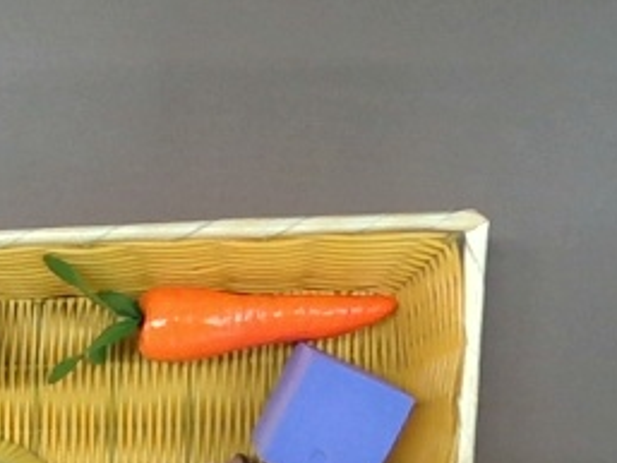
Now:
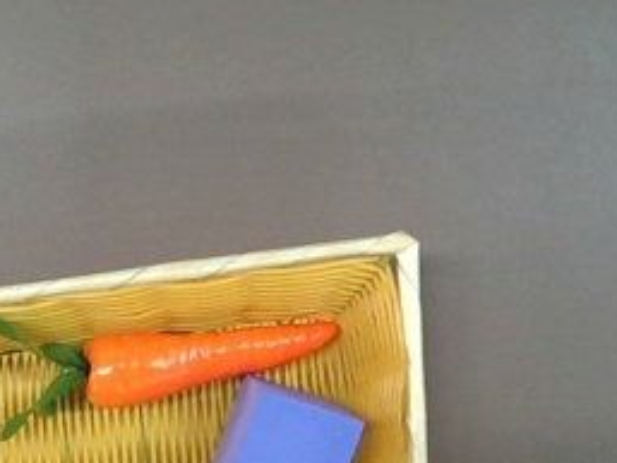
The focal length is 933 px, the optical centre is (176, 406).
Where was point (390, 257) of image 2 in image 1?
[458, 235]
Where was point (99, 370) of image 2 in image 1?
[153, 322]
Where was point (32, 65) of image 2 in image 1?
[115, 11]
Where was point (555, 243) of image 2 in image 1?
out of view
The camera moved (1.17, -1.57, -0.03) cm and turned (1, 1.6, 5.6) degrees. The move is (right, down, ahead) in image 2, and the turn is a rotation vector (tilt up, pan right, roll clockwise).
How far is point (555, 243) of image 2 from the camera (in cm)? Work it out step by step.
In image 1: out of view, so can't triangulate
Estimated depth ≈ 52.7 cm
